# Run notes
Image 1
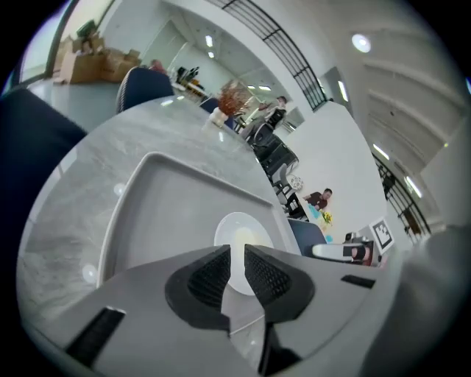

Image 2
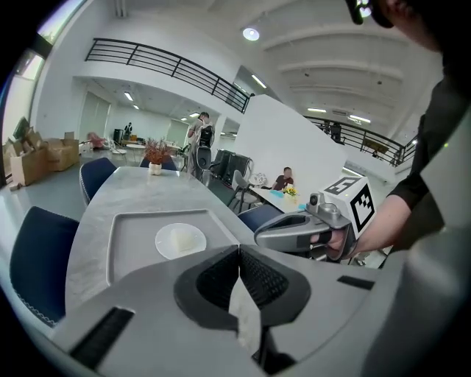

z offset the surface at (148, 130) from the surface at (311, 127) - 187 cm
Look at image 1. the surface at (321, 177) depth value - 249 cm
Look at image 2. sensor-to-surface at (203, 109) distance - 363 cm
